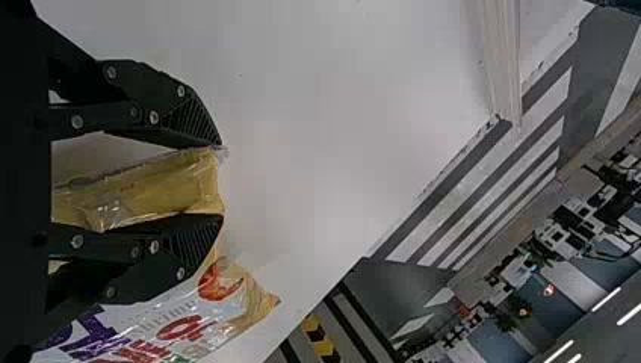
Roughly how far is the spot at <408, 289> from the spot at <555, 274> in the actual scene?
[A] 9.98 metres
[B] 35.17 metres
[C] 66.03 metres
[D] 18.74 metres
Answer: A
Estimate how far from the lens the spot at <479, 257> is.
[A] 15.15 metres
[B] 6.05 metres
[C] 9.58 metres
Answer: B
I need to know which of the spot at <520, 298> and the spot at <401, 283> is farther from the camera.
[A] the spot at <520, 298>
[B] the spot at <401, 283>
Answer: A
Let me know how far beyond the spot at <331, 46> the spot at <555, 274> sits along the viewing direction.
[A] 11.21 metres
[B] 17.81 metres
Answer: A
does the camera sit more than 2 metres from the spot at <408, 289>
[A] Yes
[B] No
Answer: A
